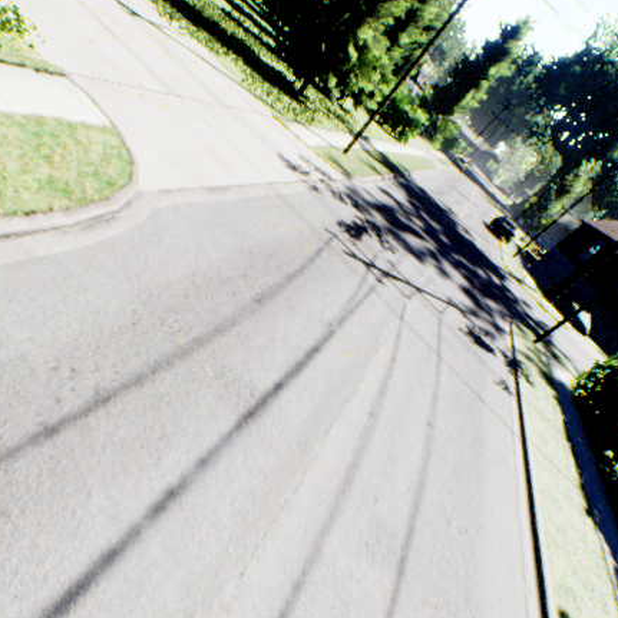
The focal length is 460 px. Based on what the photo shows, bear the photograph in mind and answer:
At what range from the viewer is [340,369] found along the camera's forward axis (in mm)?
7946

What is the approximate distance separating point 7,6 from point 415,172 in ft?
95.4

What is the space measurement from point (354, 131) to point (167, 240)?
984 inches

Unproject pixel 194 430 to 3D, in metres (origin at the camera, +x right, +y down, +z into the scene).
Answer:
(-1.27, 1.36, 4.89)

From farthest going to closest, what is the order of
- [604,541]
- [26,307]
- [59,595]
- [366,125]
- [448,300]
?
[366,125] > [448,300] > [604,541] > [26,307] > [59,595]

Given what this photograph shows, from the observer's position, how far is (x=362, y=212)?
16626 millimetres

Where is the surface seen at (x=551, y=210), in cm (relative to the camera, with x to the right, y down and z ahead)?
(3869, -1540, 7826)

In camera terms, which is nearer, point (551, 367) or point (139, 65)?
point (139, 65)

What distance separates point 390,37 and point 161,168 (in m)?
28.1

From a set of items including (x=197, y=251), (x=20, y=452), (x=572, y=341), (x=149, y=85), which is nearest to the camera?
(x=20, y=452)

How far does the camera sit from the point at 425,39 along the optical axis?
139ft

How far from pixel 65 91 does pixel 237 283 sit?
4.60 metres

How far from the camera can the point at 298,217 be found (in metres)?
12.0

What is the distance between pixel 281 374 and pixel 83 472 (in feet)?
11.0

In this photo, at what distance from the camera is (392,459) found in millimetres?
7061

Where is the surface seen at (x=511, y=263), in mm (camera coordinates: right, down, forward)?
(15108, -3249, 36040)

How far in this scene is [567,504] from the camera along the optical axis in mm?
10263

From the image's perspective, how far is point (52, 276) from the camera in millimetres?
5153

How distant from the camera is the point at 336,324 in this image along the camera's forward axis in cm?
906

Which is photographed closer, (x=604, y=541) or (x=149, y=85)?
(x=604, y=541)

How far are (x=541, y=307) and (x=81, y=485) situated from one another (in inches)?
1265

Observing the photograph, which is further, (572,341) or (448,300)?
(572,341)

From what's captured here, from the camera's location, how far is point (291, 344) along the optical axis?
7.45m
